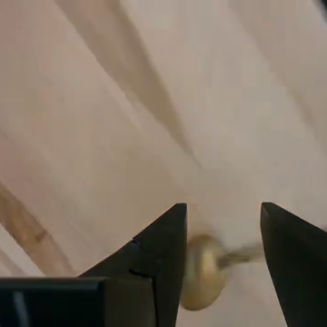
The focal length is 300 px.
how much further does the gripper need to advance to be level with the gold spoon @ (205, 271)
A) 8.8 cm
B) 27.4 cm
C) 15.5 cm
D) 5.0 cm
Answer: D
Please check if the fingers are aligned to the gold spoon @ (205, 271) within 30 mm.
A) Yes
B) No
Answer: B
